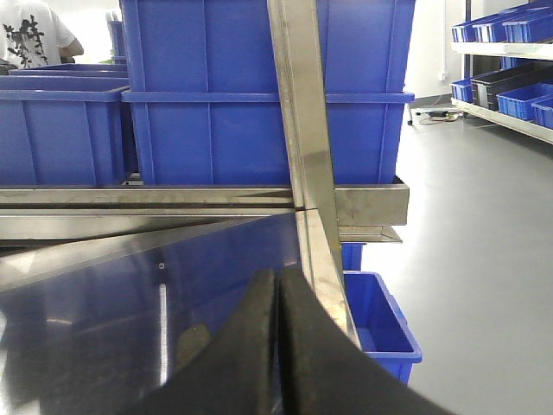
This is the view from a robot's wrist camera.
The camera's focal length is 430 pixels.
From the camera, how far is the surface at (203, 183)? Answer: 74.4 centimeters
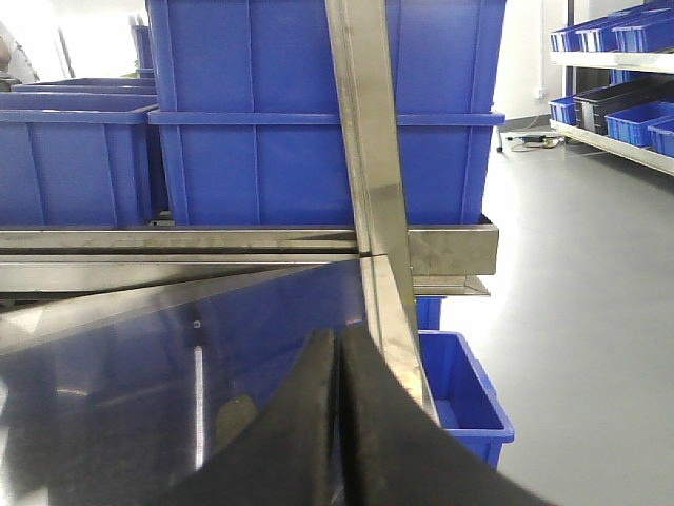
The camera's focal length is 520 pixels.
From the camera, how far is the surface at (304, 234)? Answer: 69.2 centimeters
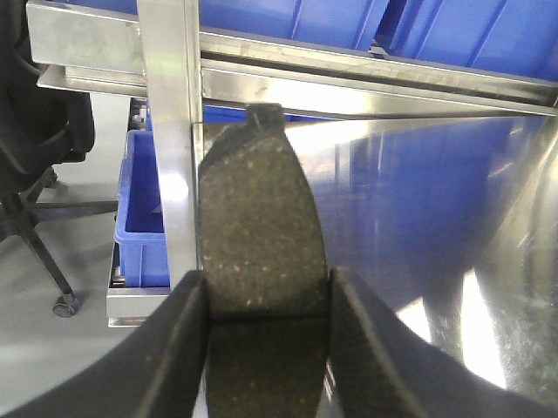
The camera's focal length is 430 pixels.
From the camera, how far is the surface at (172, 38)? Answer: 47.5 centimeters
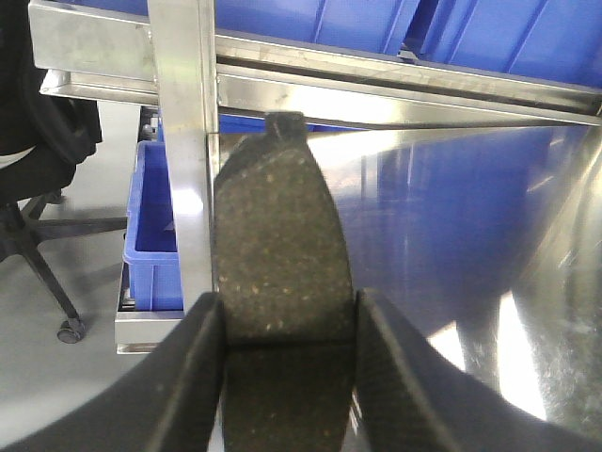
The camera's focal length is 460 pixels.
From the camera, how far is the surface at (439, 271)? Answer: 40.2 centimeters
